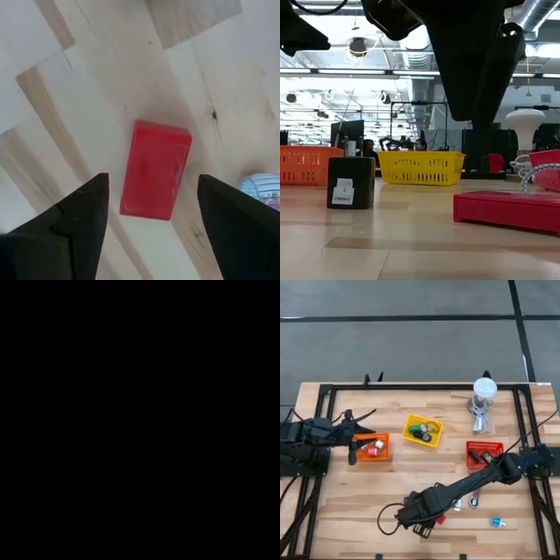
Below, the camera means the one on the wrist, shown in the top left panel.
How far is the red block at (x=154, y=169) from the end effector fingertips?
Approximately 4.6 cm.
